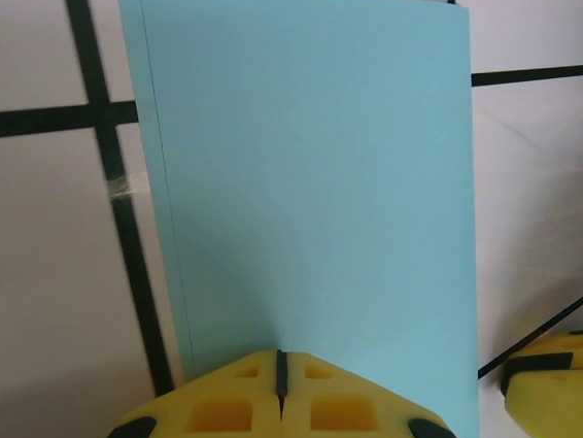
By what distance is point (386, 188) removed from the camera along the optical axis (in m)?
0.11

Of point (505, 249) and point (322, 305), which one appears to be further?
point (505, 249)

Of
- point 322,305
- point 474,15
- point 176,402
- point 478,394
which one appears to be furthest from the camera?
point 478,394

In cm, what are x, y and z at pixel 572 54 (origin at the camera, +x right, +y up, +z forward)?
(10.8, 6.3, 16.0)

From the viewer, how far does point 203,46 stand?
0.259 ft

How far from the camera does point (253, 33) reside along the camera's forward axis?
0.09 meters

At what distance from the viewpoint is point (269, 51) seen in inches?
3.43

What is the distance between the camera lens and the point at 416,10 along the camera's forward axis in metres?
0.11

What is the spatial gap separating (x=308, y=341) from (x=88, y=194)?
61 millimetres

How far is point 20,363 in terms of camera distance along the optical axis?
66 millimetres

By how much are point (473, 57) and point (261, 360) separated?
4.27 inches

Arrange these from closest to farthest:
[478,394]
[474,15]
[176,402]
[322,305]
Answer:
[176,402], [322,305], [474,15], [478,394]

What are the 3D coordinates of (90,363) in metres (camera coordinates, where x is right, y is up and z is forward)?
(-0.037, -0.026, 0.073)

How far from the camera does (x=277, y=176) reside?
9.1 centimetres

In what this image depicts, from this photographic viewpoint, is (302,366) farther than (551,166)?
No

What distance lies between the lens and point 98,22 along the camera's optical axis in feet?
0.22

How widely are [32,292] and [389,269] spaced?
0.282ft

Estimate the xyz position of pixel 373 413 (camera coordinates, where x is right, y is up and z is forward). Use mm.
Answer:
(13, -32, 66)

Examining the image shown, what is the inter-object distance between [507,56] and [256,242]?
0.356ft

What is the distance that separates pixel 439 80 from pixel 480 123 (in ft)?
0.08

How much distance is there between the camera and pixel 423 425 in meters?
0.06

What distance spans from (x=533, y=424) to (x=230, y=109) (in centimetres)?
13.6

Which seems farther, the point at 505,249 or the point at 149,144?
the point at 505,249
